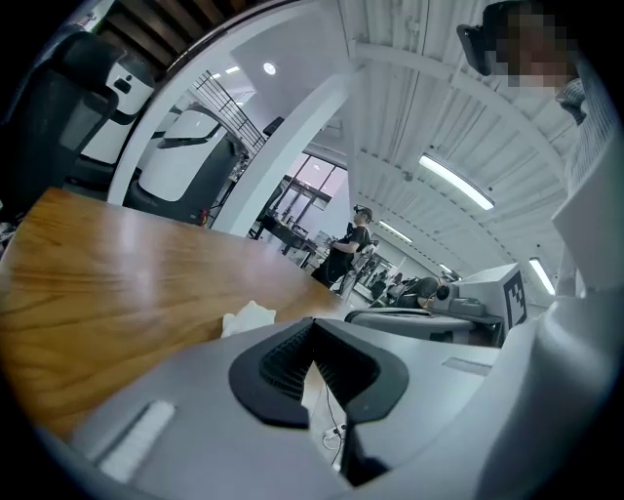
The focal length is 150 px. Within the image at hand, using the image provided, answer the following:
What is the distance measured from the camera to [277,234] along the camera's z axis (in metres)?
1.730

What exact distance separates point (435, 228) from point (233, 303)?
14.449 ft

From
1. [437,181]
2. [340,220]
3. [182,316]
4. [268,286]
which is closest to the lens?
[182,316]

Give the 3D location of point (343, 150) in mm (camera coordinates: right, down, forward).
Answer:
(1336, -4066, 5417)

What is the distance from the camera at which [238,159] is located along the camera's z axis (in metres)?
1.234

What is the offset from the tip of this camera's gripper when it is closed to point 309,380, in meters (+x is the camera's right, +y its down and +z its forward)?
(-0.011, 0.169, 0.089)

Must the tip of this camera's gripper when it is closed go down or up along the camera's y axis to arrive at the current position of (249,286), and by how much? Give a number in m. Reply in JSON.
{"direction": "down", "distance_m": 0.050}

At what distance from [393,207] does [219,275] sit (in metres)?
4.355

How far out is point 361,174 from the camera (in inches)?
128.62

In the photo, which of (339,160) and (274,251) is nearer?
(274,251)

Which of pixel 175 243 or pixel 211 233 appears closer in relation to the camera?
pixel 175 243

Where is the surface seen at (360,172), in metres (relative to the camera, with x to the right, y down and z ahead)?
(1.164, -1.820, 3.204)

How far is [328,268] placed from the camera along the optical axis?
160.7cm

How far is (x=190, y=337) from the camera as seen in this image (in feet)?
0.495

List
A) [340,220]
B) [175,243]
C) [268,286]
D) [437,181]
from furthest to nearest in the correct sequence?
[340,220] → [437,181] → [268,286] → [175,243]

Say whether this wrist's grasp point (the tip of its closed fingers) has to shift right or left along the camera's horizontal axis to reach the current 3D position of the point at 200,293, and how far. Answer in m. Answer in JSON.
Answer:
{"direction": "left", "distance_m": 0.221}

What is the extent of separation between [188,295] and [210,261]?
0.517 ft

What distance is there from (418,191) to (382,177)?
838 mm

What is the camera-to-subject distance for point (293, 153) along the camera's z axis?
3.994 feet

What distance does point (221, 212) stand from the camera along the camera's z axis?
1.179 m

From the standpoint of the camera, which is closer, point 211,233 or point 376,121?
point 211,233

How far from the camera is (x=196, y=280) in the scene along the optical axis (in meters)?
0.257

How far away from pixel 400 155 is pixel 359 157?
0.892 m

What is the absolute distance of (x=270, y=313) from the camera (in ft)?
0.750

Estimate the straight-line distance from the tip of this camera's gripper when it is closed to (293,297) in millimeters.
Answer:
395

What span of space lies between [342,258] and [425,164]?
1685 millimetres

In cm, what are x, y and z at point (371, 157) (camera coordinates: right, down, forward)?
(117.8, -177.1, 249.5)
